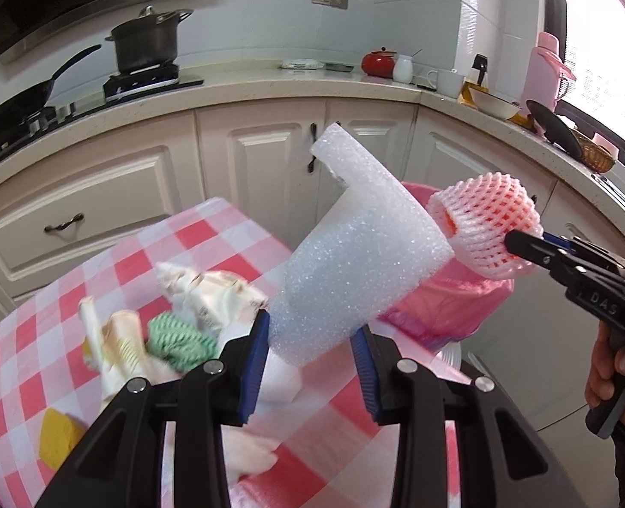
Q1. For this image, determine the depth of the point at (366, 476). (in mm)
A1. 164mm

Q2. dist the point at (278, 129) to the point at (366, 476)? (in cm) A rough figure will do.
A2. 61cm

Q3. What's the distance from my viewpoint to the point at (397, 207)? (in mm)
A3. 88mm

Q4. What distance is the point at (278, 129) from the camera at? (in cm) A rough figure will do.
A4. 54cm

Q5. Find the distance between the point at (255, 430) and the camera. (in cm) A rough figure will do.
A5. 19cm

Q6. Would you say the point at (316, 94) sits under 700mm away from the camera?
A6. yep

